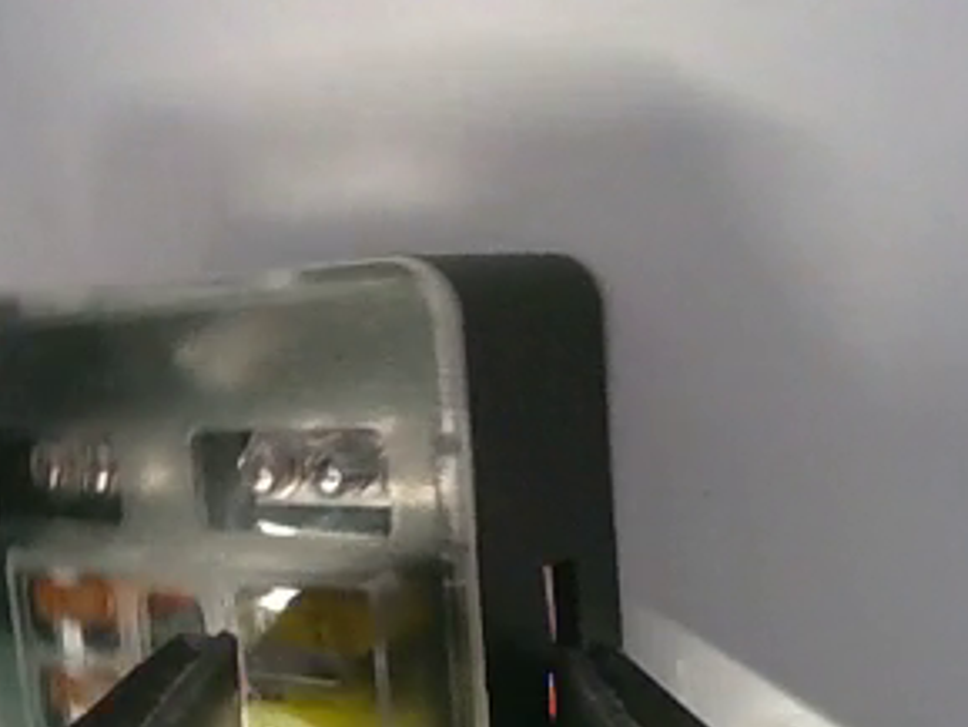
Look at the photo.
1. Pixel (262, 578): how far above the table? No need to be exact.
~37 millimetres
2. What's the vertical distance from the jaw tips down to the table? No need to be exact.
~31 millimetres
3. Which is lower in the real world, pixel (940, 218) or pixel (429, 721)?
pixel (940, 218)
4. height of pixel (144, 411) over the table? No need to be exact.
~38 millimetres
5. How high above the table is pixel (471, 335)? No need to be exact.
~32 millimetres
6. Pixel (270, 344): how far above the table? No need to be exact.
~36 millimetres
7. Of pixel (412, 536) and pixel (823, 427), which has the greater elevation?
pixel (412, 536)
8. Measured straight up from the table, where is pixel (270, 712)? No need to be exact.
~37 millimetres
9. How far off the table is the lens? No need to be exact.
~144 millimetres
